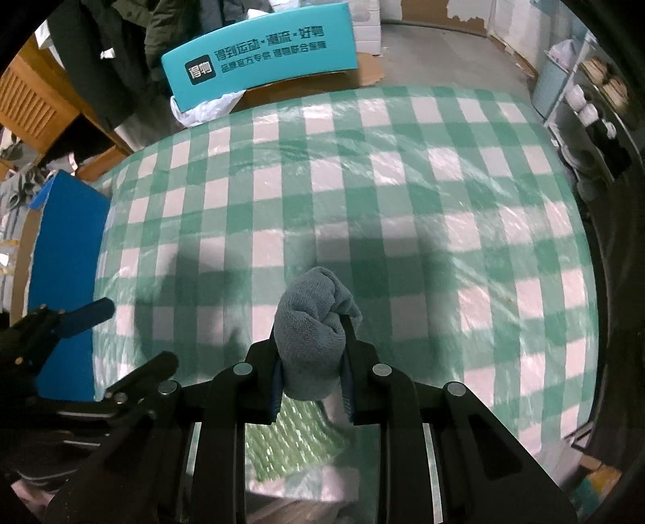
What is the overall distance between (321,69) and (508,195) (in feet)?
1.155

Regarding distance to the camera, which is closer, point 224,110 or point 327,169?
point 327,169

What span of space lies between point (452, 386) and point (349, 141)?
228 mm

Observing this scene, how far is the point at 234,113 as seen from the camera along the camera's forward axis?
9.87 inches

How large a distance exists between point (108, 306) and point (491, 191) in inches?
13.69

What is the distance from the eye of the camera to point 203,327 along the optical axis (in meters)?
0.212

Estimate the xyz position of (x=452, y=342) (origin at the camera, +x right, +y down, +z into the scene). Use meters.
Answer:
(0.111, 0.065, 0.167)

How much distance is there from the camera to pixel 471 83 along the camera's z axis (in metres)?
0.660

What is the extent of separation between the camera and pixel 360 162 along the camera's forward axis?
0.729 ft

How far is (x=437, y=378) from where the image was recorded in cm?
16.1

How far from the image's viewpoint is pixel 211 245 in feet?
0.763

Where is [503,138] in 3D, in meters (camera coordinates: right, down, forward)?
(0.206, -0.132, 0.184)

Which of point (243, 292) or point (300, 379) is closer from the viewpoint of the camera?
point (300, 379)

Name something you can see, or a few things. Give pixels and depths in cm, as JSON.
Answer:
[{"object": "grey rolled cloth", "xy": [314, 323], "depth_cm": 8.6}, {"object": "green textured cloth", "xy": [290, 435], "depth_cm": 15.4}, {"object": "tablecloth", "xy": [403, 202], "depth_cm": 20.8}]

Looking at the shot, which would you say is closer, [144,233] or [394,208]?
[394,208]

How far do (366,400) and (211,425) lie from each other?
4.6 cm

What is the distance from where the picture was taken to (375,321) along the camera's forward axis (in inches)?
7.40

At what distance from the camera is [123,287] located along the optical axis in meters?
0.229
